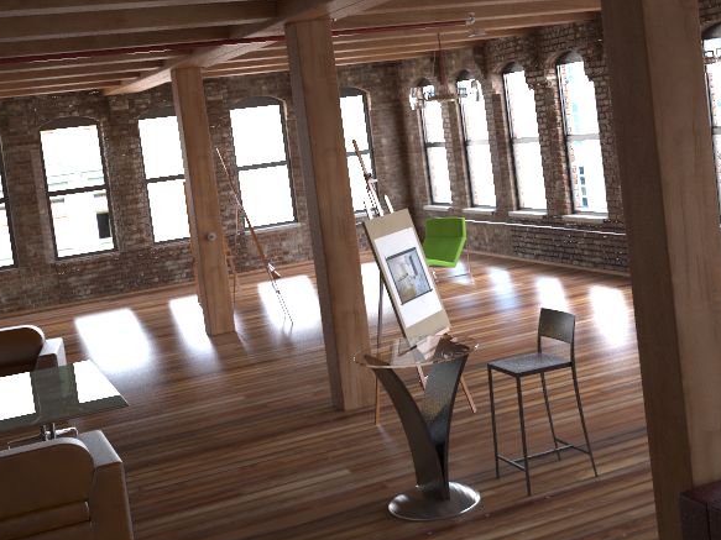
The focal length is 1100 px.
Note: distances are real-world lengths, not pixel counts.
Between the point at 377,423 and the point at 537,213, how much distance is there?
7.36 meters

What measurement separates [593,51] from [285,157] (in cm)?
682

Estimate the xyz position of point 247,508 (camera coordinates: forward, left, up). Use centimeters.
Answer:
(689, 68, -145)

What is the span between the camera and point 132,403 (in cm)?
1007

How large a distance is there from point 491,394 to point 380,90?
40.7 ft

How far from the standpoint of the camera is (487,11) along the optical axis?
34.7ft

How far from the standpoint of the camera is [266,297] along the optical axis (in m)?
15.3

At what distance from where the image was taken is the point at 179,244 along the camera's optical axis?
1753 centimetres

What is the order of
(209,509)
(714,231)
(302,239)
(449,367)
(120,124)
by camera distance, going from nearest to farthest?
(714,231)
(449,367)
(209,509)
(120,124)
(302,239)

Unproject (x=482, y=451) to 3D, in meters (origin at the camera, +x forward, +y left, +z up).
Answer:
(7.32, -0.81, -1.20)

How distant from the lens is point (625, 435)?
7.23 m

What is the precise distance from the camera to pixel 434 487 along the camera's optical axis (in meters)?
6.40

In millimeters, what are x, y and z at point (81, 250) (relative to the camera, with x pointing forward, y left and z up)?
(17161, 4272, 320)

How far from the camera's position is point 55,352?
390 inches

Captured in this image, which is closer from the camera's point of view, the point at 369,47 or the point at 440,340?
the point at 440,340

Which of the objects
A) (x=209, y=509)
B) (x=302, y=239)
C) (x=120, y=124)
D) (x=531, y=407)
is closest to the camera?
(x=209, y=509)

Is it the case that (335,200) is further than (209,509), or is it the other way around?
(335,200)

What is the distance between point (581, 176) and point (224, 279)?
15.6 ft

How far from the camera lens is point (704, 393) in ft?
15.1

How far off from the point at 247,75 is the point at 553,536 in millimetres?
13012

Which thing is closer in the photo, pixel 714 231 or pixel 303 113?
pixel 714 231

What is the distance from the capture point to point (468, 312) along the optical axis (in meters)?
12.2

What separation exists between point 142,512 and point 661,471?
358 centimetres
